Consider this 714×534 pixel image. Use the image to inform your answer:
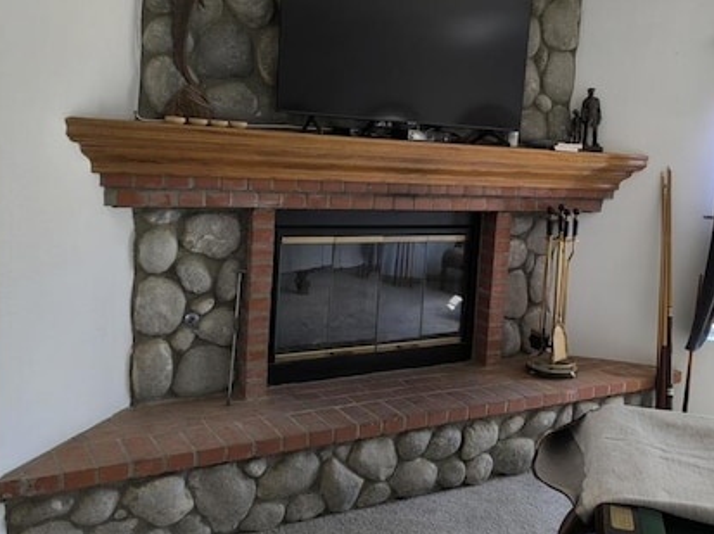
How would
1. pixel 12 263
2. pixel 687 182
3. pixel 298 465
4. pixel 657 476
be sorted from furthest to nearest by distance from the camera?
1. pixel 687 182
2. pixel 298 465
3. pixel 12 263
4. pixel 657 476

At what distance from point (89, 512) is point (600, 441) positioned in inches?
65.2

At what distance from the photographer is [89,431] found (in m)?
2.65

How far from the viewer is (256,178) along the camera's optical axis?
9.28ft

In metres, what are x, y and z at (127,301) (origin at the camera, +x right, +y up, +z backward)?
(-0.87, -0.13, -2.81)

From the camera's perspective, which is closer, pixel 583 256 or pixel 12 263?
pixel 12 263

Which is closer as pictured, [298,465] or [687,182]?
[298,465]

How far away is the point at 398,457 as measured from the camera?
302cm

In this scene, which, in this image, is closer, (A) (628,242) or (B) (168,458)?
(B) (168,458)

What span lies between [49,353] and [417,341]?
171 centimetres

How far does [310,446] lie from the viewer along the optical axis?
277 cm

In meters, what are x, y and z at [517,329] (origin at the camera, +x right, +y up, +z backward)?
(0.85, -0.33, -3.78)

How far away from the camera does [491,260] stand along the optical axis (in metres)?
3.55

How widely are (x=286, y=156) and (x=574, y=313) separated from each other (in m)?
1.94

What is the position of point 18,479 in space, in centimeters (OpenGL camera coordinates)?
(-103, -65, -230)

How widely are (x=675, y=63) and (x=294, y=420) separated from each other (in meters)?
2.58

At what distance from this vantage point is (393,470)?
3.01 m

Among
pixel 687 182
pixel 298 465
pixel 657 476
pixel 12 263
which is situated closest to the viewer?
pixel 657 476

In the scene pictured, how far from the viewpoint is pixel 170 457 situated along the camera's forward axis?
250cm

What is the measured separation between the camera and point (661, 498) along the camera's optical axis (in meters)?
1.49

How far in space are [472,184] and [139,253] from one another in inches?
58.1

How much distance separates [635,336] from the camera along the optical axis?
377 centimetres

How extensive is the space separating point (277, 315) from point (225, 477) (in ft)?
2.49
